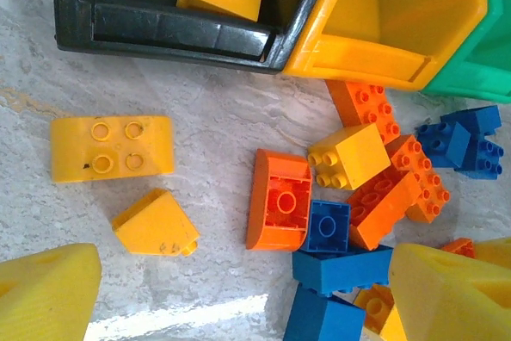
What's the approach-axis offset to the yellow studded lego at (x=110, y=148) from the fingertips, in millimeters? 80
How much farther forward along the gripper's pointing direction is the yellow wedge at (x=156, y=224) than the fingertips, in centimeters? 5.9
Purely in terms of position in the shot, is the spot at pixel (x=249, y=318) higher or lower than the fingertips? lower
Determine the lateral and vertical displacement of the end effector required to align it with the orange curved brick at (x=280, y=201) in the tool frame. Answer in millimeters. right 23 / down 53
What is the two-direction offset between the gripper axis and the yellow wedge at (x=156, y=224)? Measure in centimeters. left 4.2 / down 3.7
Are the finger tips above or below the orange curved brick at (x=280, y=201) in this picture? below
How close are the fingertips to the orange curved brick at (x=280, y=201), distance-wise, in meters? 0.116
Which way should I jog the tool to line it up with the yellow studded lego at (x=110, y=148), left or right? left
